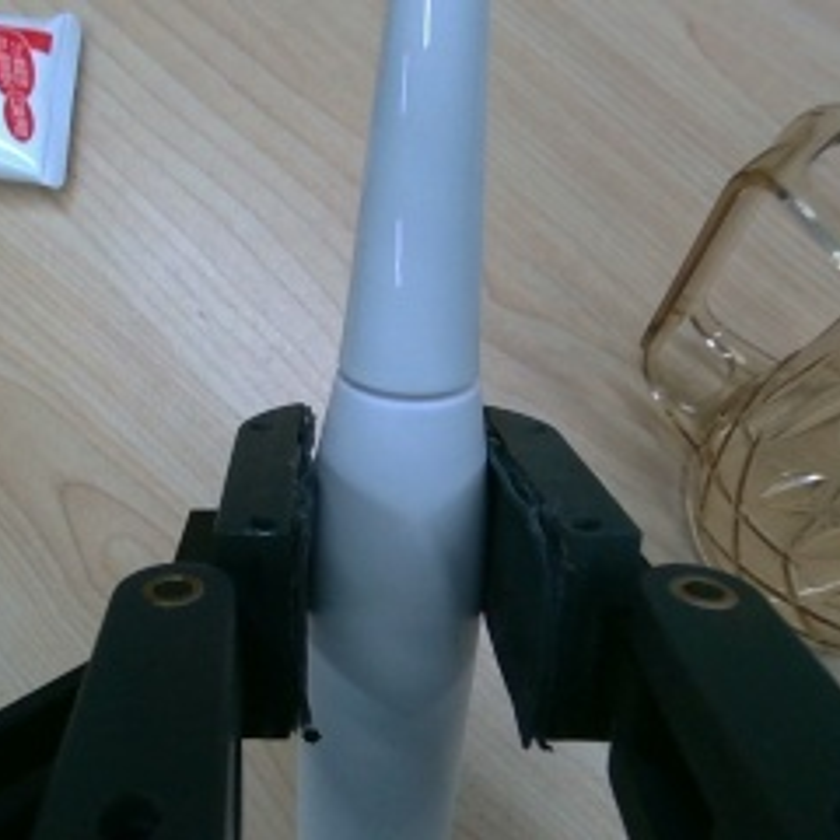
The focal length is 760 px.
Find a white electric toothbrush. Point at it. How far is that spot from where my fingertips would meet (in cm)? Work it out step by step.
Where the fingertips would meet: pixel (384, 464), depth: about 11.2 cm
White electric toothbrush: pixel (400, 463), depth: about 8.5 cm
Ahead = object depth - fingertip depth = 8.5 - 11.2 = -2.7 cm
Right of the fingertips: about 0.0 cm
Down from the fingertips: about -0.2 cm
Distance = sqrt(ahead^2 + right^2 + down^2) = sqrt((-2.7)^2 + 0.0^2 + (-0.2)^2) = 2.7 cm
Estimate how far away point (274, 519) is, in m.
0.077
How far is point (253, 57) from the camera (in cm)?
23.7
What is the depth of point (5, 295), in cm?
21.9
